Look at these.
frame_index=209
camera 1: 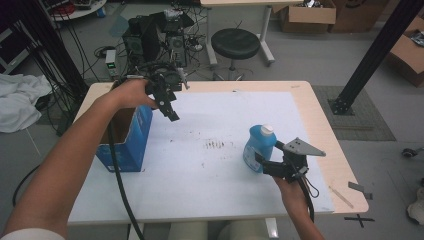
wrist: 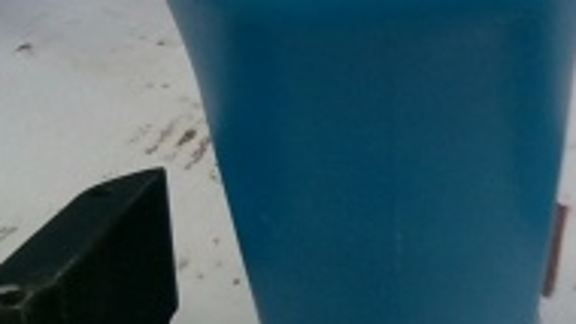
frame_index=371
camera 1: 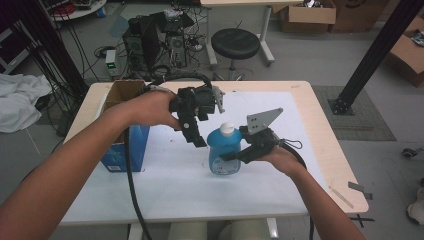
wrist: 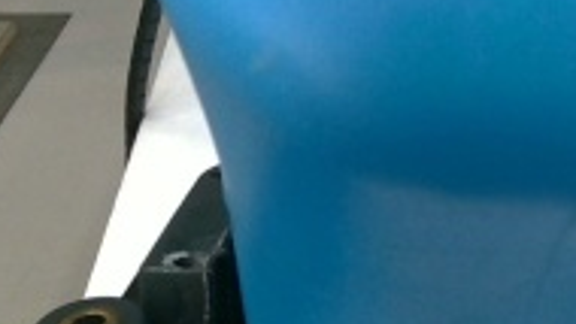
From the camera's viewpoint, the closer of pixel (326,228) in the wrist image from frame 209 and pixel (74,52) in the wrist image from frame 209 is pixel (326,228) in the wrist image from frame 209.
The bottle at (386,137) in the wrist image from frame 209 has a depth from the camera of 6 centimetres.
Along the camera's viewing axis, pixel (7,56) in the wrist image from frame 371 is 186 centimetres out.
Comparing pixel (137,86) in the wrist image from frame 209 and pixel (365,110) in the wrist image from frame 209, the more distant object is pixel (137,86) in the wrist image from frame 209.
